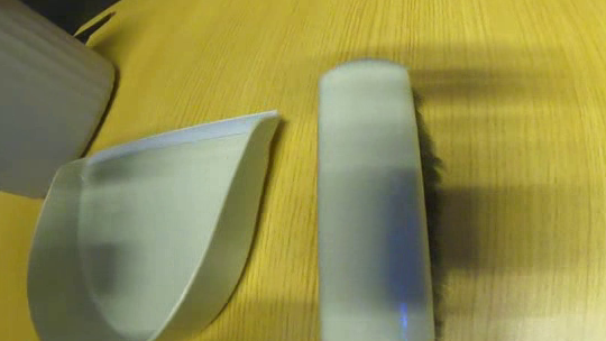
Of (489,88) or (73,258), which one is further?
(73,258)

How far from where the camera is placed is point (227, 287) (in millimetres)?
177

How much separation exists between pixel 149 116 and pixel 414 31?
217 mm

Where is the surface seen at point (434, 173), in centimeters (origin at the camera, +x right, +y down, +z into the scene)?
(6.2, 0.0, 16.4)

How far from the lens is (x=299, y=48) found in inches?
9.36

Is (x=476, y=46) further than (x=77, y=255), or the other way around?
(x=77, y=255)

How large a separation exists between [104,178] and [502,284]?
295mm

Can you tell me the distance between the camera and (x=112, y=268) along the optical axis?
232 millimetres

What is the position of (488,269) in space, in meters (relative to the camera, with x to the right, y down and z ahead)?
(0.080, 0.047, 0.135)

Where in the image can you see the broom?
[372, 229]

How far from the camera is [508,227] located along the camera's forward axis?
13.7 cm

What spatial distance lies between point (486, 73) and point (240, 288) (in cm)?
19.0

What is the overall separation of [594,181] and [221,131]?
0.704 ft

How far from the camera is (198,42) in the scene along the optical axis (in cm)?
30.4

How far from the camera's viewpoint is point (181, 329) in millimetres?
159

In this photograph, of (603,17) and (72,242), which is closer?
(603,17)

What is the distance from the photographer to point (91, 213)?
10.44 inches

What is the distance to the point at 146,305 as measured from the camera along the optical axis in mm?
208
